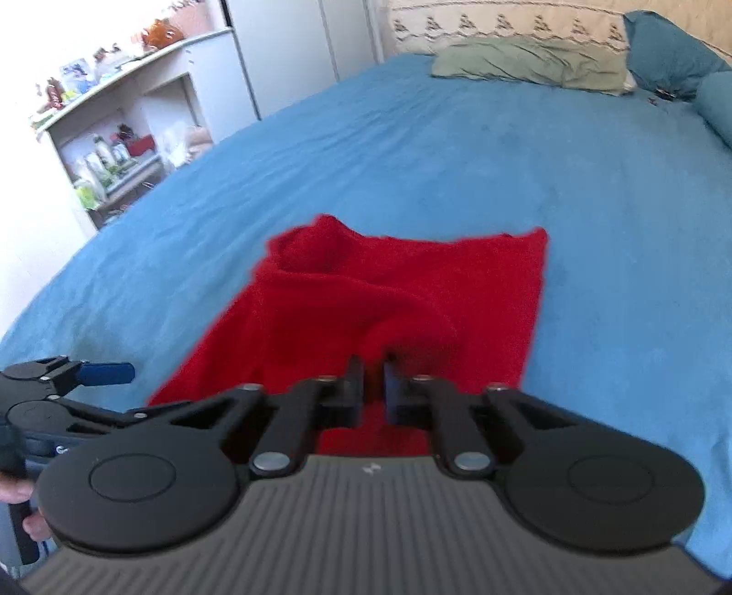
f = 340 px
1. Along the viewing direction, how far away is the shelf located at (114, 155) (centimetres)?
86.5
